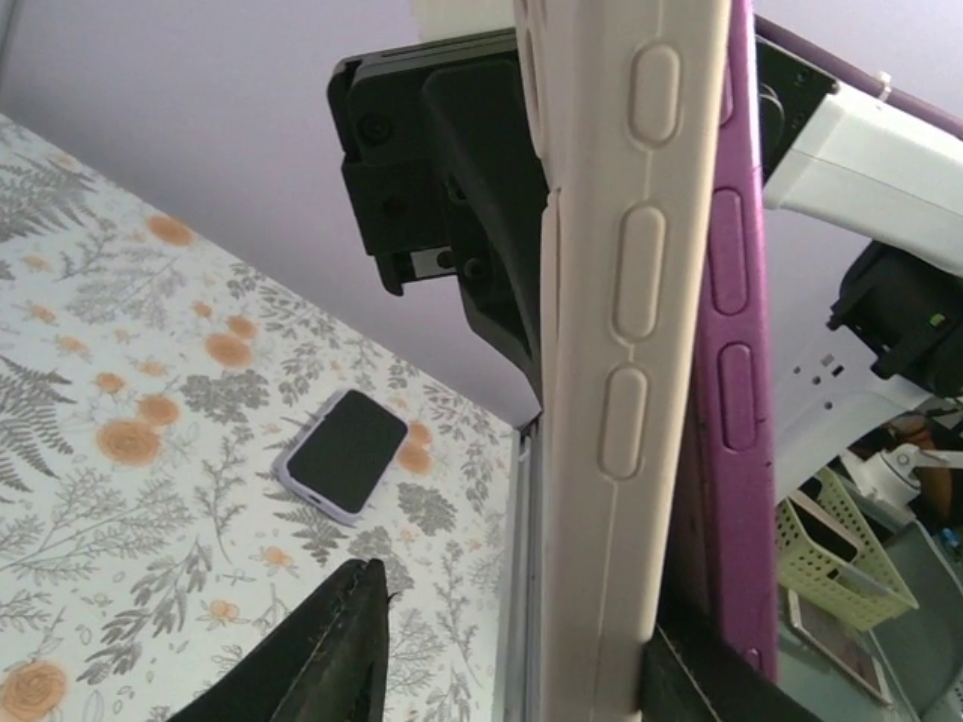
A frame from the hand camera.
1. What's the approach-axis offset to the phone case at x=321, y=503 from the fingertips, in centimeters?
34 cm
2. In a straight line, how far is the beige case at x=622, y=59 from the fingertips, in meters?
0.07 m
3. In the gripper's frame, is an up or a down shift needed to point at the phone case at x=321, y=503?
down
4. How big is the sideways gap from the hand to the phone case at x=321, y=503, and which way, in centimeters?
left by 14 cm
